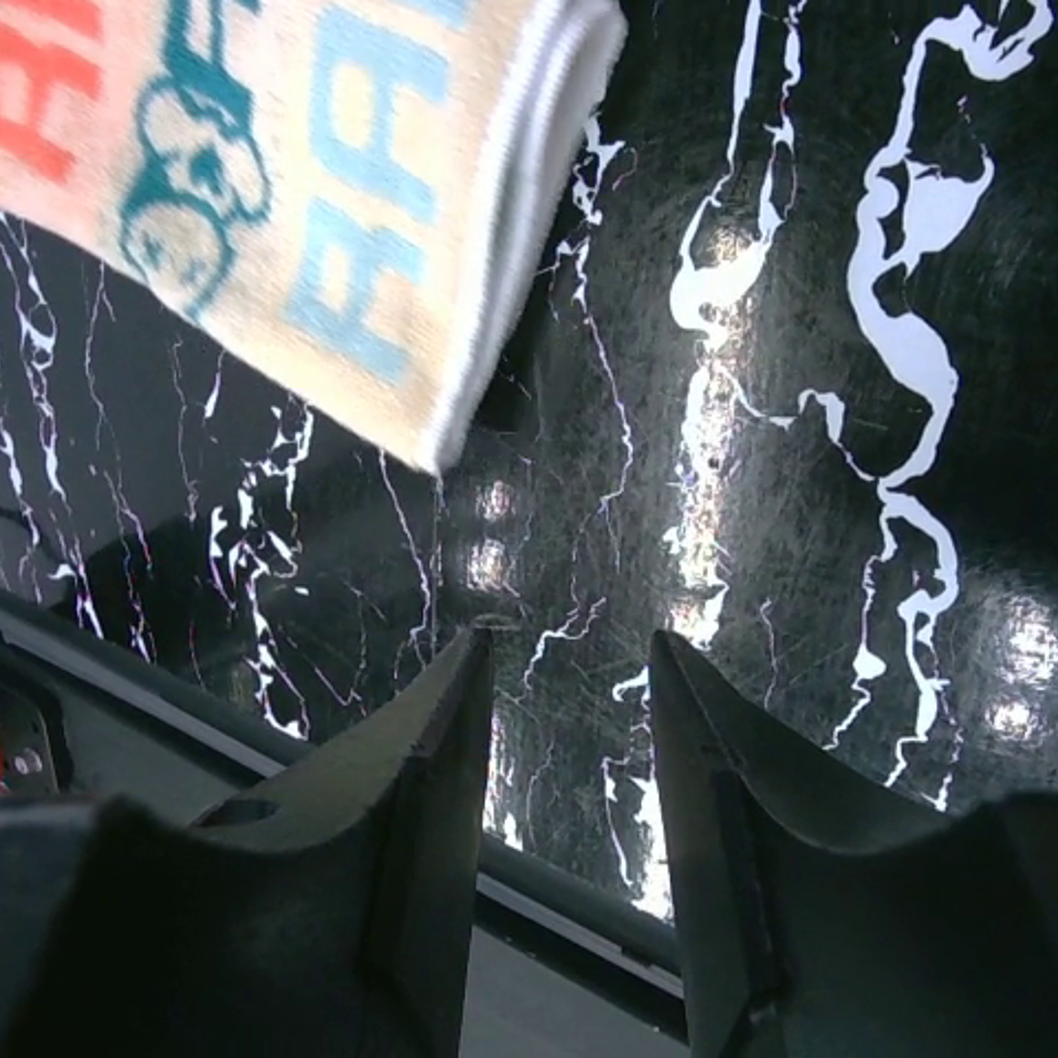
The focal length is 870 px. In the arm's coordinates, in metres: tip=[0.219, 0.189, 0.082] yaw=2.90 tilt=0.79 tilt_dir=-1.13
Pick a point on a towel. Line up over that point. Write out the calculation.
Towel: pixel (329, 177)
Where the gripper would land: (732, 546)
Offset right in the picture ~ -0.100 m
Offset up in the picture ~ 0.087 m
Picture right, in the arm's axes = (cos(yaw), sin(yaw)) = (cos(2.90), sin(2.90)) = (-0.971, 0.239)
Picture up, in the arm's axes = (-sin(yaw), cos(yaw)) = (-0.239, -0.971)
Move = offset right * picture right + offset up * picture up = -0.100 * (-0.971, 0.239) + 0.087 * (-0.239, -0.971) = (0.076, -0.108) m
Target = tip + move = (0.219, 0.189) + (0.076, -0.108) = (0.295, 0.081) m
Length of the move = sqrt(0.076**2 + (-0.108)**2) = 0.132 m
Lined up to begin with (within 0.02 m)? 0.132 >= 0.02, so no
